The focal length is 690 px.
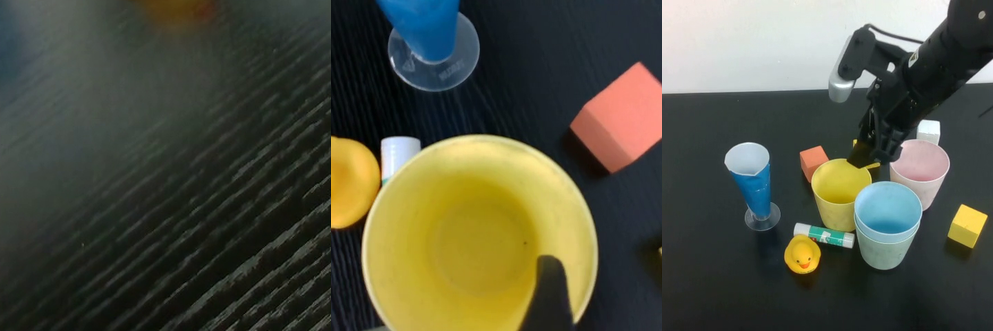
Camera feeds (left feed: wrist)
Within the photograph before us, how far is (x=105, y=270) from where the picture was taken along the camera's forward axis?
206 mm

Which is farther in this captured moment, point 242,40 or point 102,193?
point 242,40

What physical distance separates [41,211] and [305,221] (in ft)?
0.271

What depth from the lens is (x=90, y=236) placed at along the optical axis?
8.28 inches

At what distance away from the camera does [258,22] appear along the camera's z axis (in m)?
0.253

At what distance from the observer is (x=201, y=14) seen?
0.825 ft

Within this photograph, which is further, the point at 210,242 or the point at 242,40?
the point at 242,40

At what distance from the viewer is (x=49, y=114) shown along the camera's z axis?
0.227 m

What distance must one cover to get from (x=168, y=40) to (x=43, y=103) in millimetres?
51

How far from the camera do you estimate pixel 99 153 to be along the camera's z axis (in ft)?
0.732

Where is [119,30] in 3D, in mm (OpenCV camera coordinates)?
(-16, -49, 245)

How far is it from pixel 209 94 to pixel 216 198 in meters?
0.039

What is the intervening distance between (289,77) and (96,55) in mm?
68

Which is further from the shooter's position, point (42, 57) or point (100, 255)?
point (42, 57)

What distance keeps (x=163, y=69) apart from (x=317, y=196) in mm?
68

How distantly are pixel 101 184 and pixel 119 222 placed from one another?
0.014 metres

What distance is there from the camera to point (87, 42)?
0.241 m

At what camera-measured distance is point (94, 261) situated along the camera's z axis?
207 mm

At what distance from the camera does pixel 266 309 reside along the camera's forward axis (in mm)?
206

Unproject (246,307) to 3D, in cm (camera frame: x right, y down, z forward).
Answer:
(2.4, 4.2, 20.6)

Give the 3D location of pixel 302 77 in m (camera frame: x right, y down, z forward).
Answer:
(0.048, -0.031, 0.244)
